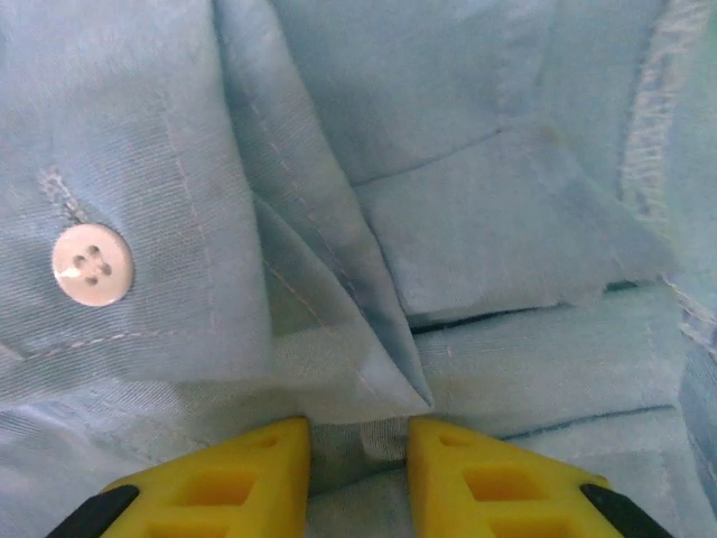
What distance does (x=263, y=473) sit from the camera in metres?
0.068

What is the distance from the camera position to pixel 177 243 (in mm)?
71

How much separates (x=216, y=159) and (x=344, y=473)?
0.220 feet

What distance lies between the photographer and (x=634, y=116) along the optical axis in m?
0.081

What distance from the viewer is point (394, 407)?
86 mm

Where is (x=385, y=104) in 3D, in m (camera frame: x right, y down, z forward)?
(0.005, -0.031, 0.081)

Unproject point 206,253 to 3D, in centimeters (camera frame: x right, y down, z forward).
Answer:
(-2.5, -0.3, 7.2)

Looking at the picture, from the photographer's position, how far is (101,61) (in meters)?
0.071

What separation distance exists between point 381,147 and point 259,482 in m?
0.060

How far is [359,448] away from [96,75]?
0.272 feet

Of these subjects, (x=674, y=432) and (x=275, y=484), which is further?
(x=674, y=432)

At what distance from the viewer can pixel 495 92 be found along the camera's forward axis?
3.16 inches

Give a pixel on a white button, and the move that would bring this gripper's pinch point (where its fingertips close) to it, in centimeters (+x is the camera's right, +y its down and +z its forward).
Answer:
(93, 265), offset (-4.3, -3.7, -2.3)

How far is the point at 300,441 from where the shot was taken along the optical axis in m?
0.082

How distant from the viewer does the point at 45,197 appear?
7.1 centimetres

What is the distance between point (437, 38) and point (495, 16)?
11 mm
